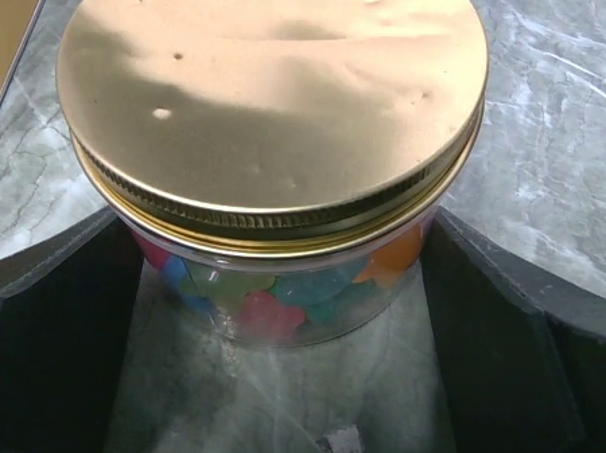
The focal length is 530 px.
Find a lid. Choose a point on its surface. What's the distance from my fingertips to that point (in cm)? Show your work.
Where the fingertips would meet: at (285, 215), depth ≈ 14.9 cm
Lid: at (271, 78), depth ≈ 9.4 cm
Forward = object depth - fingertip depth = 9.4 - 14.9 = -5.5 cm
Right of the fingertips ≈ 0.0 cm
Down from the fingertips ≈ -3.1 cm
Straight-line distance = √(forward² + right² + down²) = √((-5.5)² + 0.0² + (-3.1)²) = 6.3 cm
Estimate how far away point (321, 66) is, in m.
0.096
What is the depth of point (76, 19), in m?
0.103
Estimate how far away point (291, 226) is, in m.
0.081
